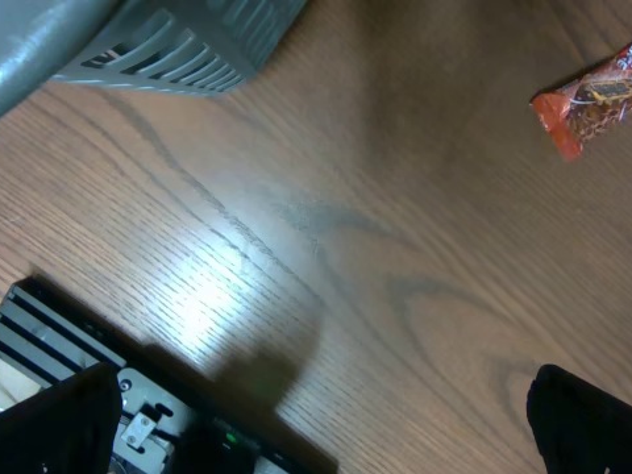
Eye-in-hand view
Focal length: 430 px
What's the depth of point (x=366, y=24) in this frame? 307mm from the camera.
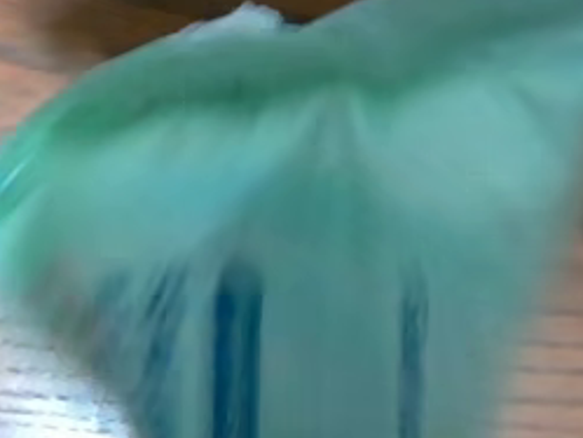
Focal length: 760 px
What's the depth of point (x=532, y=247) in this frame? 124mm from the camera.
